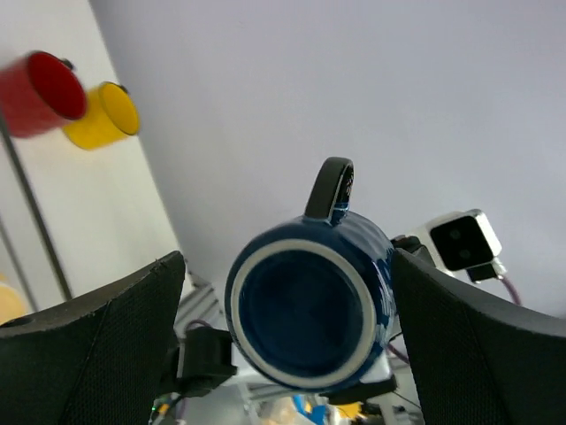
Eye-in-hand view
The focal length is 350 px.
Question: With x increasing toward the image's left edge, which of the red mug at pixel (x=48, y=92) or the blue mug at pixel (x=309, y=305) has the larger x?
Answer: The red mug

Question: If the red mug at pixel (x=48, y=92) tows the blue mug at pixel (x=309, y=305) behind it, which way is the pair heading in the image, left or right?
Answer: Left

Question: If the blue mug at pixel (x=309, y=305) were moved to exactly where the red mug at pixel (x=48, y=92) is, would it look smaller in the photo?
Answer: Yes

